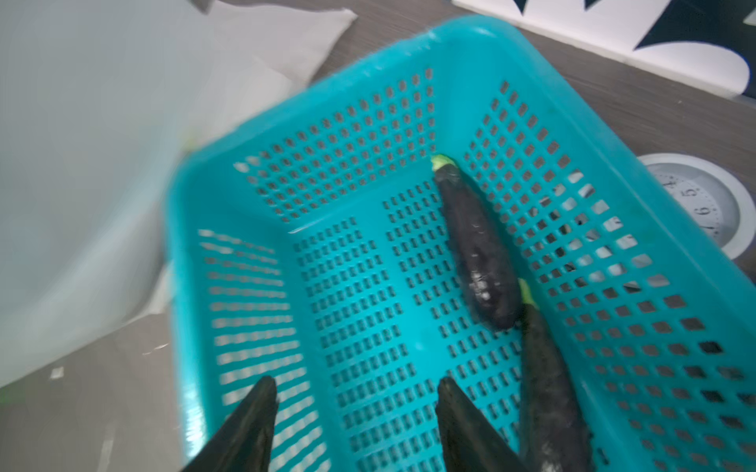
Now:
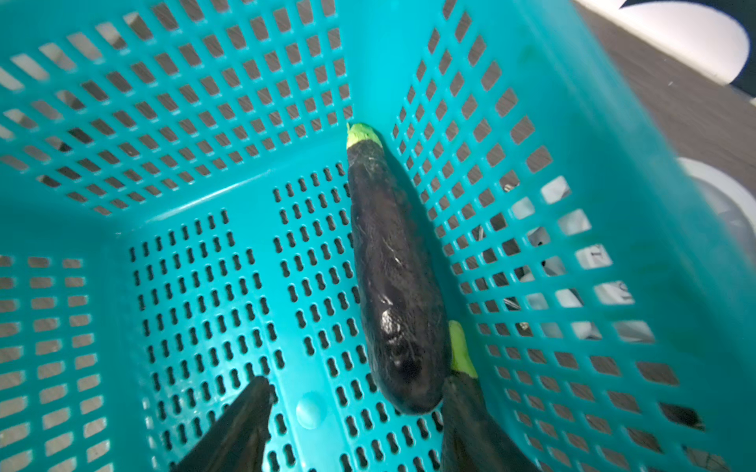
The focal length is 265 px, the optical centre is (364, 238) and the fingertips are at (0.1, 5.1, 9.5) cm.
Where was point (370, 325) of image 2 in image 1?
[462, 277]
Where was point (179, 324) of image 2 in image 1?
[330, 288]
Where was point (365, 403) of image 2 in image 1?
[460, 336]
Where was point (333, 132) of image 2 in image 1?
[422, 161]
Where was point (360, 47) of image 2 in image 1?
[445, 108]
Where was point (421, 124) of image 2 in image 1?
[487, 150]
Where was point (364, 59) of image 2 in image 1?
[447, 115]
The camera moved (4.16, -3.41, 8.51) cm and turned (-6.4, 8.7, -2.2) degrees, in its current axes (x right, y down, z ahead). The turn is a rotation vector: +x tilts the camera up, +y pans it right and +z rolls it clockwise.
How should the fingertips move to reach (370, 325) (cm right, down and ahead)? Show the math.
In image 1: (462, 277)
Lens distortion: small
With the camera's turn undone = (462, 277) rotated by (6.4, -8.7, 2.2) degrees = (417, 249)
Shift in y = 249 - 325 = -76 px
Pixels from centre = 249 - 238 = 11 px
Depth = (focal length * move down - pixels from centre * move ahead) / shift = (265 * (-3.41) - 11 * 8.51) / (-76) = (-903.65 - 93.61) / (-76) = -997.26 / (-76) = 13.1 cm
Right of the camera ~ 0.3 cm
Down from the camera ~ 4.0 cm
From the fingertips = (right, down, depth) - fingertips = (0.3, 4.0, 13.1) - (0.1, 5.1, 9.5) = (0.2, -1.1, 3.6) cm
Is that point where the fingertips would close? no
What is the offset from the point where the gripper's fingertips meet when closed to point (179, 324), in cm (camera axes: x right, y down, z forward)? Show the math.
In image 1: (330, 288)
Lens distortion: small
With the camera's turn undone = (330, 288) rotated by (6.4, -8.7, 2.2) degrees = (287, 257)
Shift in x = 287 - 179 = 108 px
Pixels from centre = 287 - 364 = -77 px
Depth = (focal length * move right - pixels from centre * move ahead) / shift = (265 * 4.16 - (-77) * 8.51) / 108 = (1102.4 - (-655.27)) / 108 = 1757.67 / 108 = 16.3 cm
Right of the camera ~ -11.4 cm
Down from the camera ~ 4.9 cm
From the fingertips = (right, down, depth) - fingertips = (-11.4, 4.9, 16.3) - (0.1, 5.1, 9.5) = (-11.5, -0.2, 6.8) cm
Is that point where the fingertips would close? no
